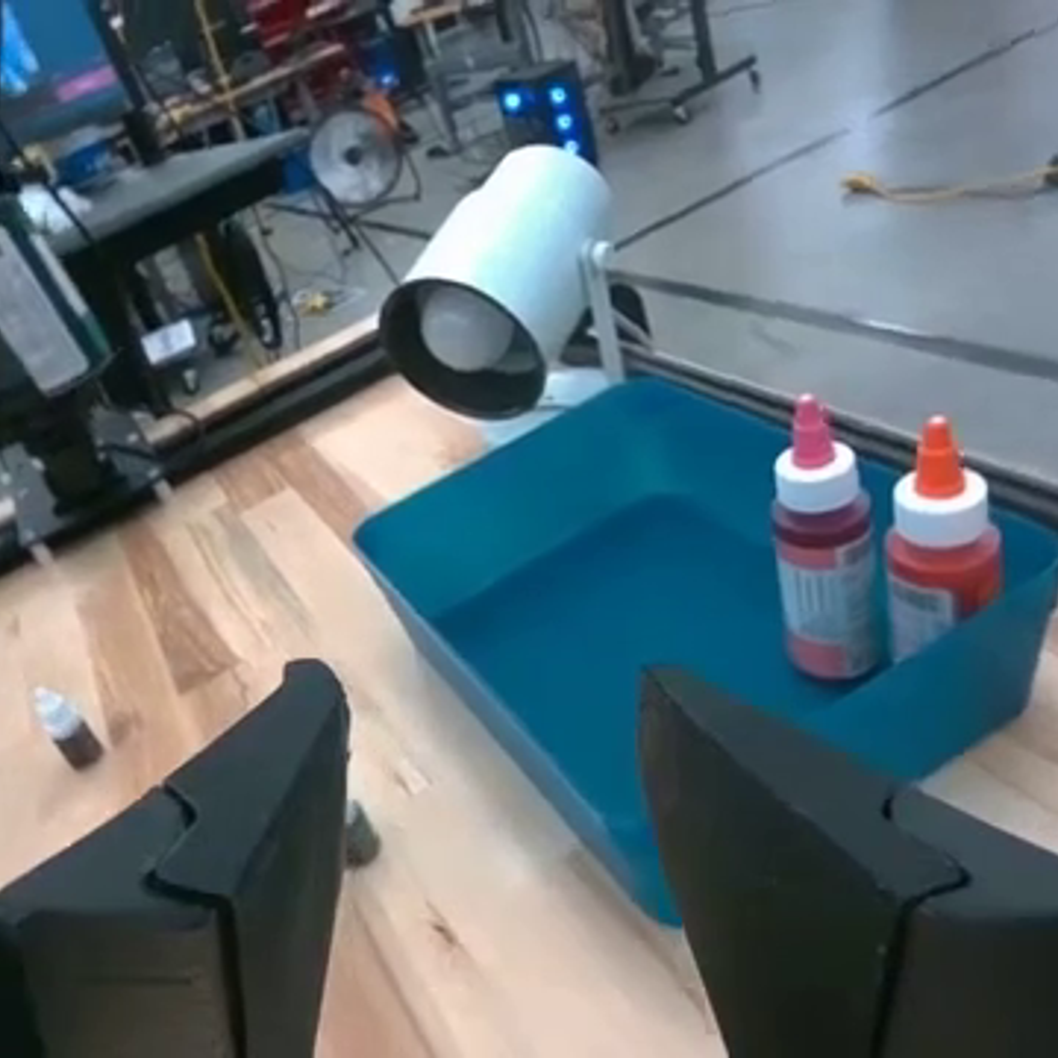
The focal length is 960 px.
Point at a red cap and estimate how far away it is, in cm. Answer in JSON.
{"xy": [938, 456], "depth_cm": 30.7}
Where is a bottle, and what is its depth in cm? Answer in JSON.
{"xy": [821, 509], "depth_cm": 34.7}
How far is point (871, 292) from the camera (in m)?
2.76
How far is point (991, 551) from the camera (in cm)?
31.5
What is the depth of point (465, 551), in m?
0.52
